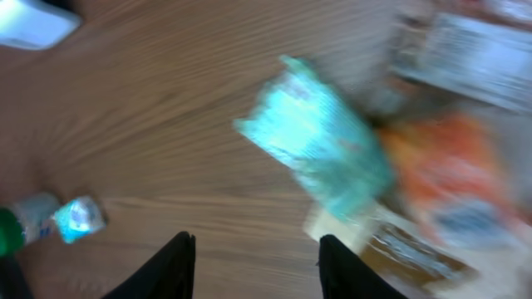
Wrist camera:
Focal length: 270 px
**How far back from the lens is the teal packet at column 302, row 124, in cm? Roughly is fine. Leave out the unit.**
22

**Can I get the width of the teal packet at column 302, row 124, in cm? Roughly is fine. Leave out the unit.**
7

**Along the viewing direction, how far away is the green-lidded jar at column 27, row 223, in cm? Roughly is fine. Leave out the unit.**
39

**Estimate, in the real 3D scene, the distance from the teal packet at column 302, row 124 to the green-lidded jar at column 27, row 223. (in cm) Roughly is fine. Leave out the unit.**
43

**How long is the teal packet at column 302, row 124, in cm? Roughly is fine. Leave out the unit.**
13

